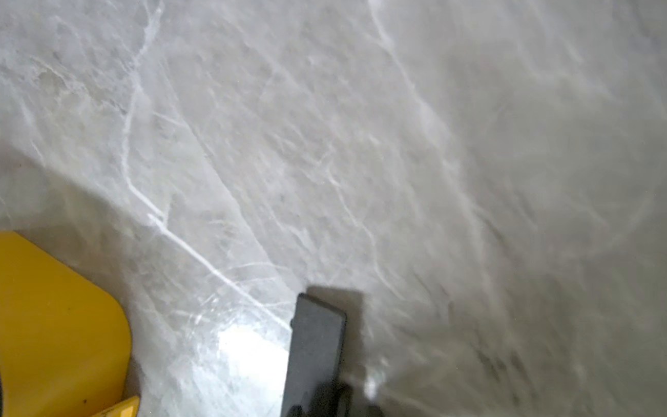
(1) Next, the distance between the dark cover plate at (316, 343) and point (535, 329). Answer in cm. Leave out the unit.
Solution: 5.5
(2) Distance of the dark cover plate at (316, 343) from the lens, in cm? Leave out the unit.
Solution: 9.6
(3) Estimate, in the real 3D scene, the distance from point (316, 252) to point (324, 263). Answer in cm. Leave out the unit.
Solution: 0.4
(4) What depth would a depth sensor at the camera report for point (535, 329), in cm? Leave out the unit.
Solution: 8.0
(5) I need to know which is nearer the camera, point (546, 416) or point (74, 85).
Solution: point (546, 416)
